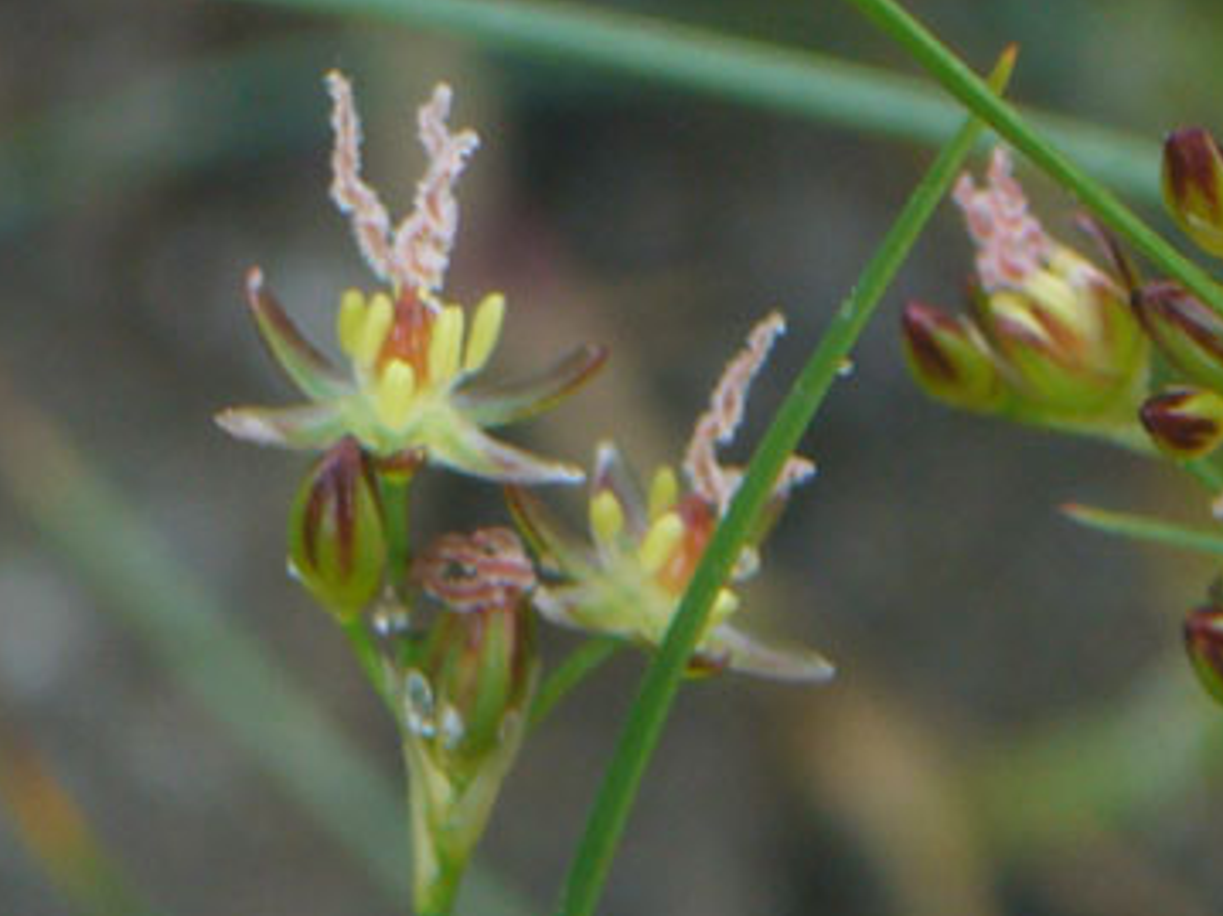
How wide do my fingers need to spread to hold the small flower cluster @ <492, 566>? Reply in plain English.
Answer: 0.010 metres or so.
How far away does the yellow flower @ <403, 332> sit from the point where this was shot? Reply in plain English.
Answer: It's roughly 0.071 metres from the lens.
